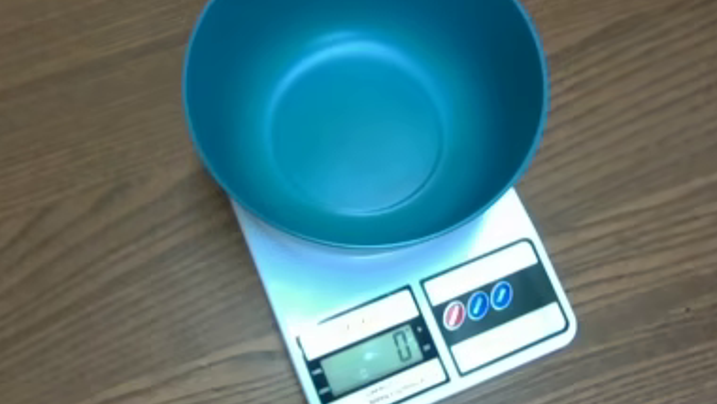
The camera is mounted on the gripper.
Q: depth from camera for the surface at [361, 110]
A rough figure will do. Spell it out.
A: fourteen inches
Q: Could you estimate how far the surface at [470, 257] is from the camera? A rough figure will do. Spell it out.
A: thirteen inches
Q: How far from the camera would you say the surface at [606, 276] is? A rough figure will do. Spell it out.
A: fourteen inches
Q: Need depth of the surface at [644, 331] from the camera. A rough figure will do. Spell it out.
A: fourteen inches
